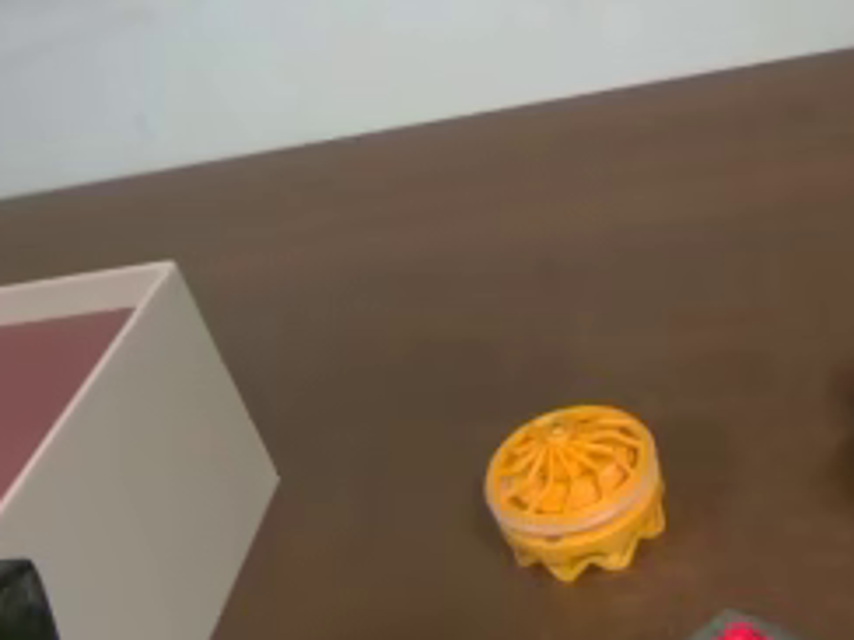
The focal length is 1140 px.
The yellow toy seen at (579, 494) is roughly five centimetres across.
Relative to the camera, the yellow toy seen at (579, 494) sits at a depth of thirty-two centimetres.
